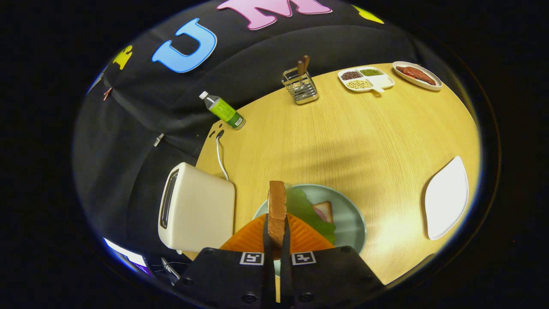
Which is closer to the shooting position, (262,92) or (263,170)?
(263,170)

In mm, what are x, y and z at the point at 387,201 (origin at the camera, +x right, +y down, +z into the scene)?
(185, 79, 176)

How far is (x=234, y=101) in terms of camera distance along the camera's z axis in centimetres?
62.6

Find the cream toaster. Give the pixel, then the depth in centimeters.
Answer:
(197, 212), 21.8 centimeters

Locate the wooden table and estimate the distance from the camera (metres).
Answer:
(351, 137), 0.267 metres

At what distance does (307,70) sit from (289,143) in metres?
0.402

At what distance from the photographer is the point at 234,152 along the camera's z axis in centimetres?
46.8

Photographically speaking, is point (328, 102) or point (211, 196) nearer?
point (211, 196)

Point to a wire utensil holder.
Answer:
(300, 86)

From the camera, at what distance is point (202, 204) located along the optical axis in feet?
0.774

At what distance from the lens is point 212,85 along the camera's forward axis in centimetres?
52.0

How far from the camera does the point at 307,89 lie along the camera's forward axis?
354 mm

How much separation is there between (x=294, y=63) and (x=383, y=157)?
20.22 inches

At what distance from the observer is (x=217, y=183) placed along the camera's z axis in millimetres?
290

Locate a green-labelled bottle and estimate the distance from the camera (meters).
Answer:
(223,110), 0.446 meters

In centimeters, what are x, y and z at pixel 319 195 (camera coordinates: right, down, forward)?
(7.1, 6.9, 22.8)

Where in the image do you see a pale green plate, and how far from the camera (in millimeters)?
(354, 214), 183 millimeters

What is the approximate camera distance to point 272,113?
0.460 meters

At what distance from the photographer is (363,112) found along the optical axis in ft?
0.896

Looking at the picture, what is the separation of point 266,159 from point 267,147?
40 millimetres

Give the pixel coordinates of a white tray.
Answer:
[447, 198]

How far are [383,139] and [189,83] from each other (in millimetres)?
793

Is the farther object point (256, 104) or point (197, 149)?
point (197, 149)
